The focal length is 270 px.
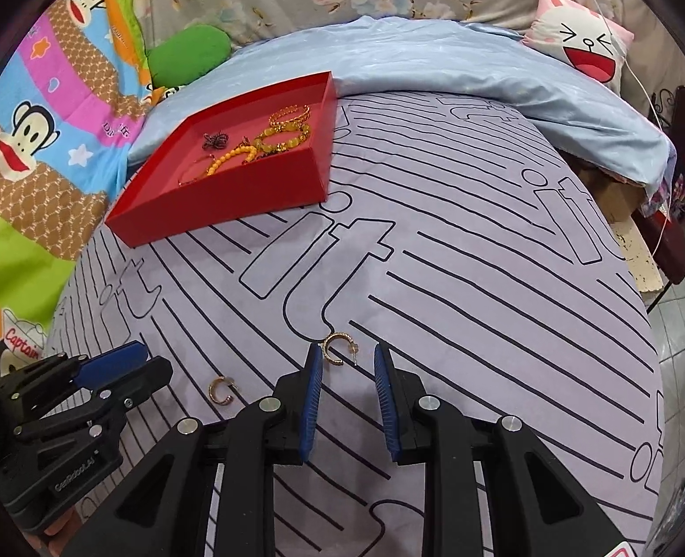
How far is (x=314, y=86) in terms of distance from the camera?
12.36 inches

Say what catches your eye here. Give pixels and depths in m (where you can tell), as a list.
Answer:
- tiled floor (678, 324)
- red tray (223, 209): 0.208 m

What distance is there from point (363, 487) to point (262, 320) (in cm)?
11.2

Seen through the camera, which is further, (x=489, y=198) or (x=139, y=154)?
(x=139, y=154)

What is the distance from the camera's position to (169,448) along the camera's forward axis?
5.3 centimetres

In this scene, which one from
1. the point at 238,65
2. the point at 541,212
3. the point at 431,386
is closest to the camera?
the point at 431,386

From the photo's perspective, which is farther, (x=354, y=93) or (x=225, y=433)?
(x=354, y=93)

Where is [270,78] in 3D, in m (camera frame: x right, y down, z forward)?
(-0.131, -0.363, 0.387)

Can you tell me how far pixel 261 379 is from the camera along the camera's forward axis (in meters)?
0.14

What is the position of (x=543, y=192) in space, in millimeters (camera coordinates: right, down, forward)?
(167, -73, 174)

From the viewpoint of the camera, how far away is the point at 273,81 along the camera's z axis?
1.216 feet

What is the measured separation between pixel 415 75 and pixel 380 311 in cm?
34.1

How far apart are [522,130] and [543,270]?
0.21m

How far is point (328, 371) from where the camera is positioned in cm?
13.8

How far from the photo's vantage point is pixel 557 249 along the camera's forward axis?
0.14 metres

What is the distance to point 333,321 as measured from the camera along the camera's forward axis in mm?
154

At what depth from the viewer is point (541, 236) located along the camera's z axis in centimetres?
15.3

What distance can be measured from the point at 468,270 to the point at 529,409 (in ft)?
0.29
